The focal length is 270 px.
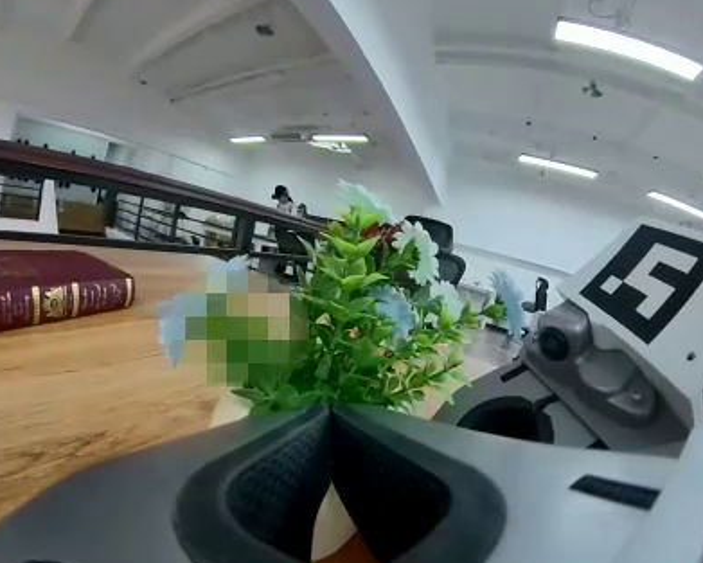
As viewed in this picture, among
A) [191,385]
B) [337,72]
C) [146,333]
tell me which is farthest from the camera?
[337,72]

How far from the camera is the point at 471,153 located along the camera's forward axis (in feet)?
14.73

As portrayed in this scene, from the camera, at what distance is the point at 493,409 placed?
126 millimetres

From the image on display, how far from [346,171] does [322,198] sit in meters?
0.70

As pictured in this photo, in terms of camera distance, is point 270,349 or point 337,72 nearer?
point 270,349

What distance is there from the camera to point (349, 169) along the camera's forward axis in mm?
5050

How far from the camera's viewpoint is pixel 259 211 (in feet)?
3.58

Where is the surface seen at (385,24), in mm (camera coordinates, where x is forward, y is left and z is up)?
(1482, -280, 1824)

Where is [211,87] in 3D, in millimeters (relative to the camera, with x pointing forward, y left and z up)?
(3614, 2325, 3301)

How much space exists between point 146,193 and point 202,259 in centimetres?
27.3

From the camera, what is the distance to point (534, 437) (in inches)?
4.15

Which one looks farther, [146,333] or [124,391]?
[146,333]

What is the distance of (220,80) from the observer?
346.8 centimetres

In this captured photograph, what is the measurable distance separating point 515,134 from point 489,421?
15.764ft

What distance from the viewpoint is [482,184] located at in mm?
4519

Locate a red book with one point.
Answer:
[38, 294]

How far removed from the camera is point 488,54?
2.23m

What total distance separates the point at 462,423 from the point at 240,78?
190.93 inches
